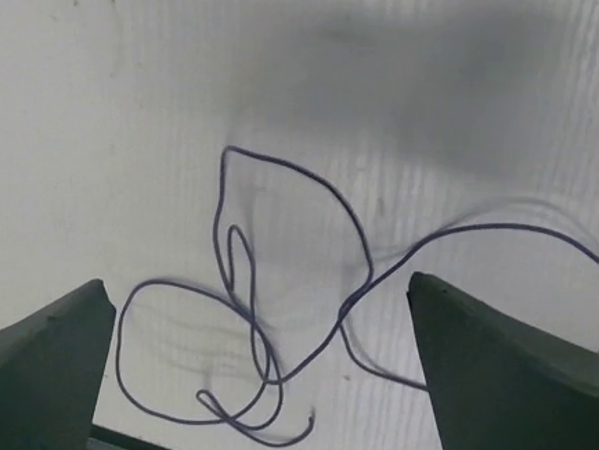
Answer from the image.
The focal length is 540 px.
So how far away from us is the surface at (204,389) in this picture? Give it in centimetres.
26.9 centimetres
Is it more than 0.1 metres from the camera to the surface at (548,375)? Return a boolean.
False
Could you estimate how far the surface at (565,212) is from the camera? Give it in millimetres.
186 millimetres
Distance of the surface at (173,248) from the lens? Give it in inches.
9.4 inches
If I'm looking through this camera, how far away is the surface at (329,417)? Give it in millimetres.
253 millimetres
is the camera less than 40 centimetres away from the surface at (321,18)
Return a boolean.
True
